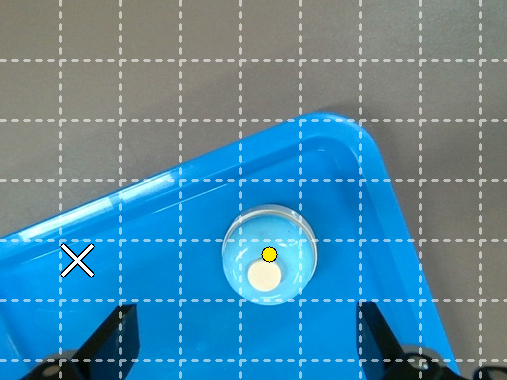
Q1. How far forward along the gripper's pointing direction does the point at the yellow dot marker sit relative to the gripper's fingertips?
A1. Approximately 59 mm

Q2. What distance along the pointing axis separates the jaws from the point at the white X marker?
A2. Approximately 110 mm

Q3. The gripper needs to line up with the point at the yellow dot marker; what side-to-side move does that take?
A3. Right by 10 mm

